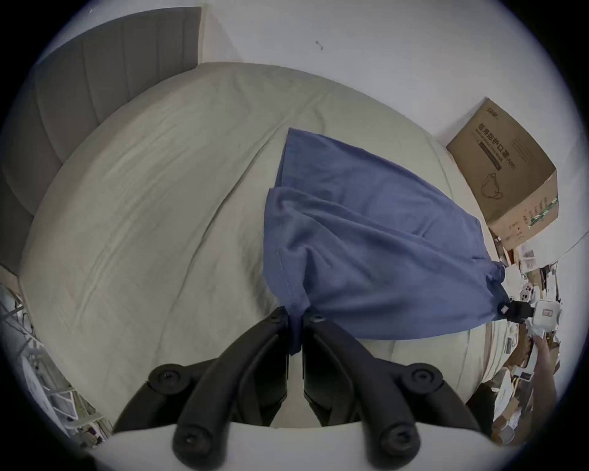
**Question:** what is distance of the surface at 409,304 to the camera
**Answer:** 18.6 cm.

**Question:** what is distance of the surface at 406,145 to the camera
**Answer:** 42.2 cm.

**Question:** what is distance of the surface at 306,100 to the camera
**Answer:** 37.9 cm.

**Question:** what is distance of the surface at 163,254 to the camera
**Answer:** 14.8 cm.

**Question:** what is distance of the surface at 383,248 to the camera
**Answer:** 21.0 cm.

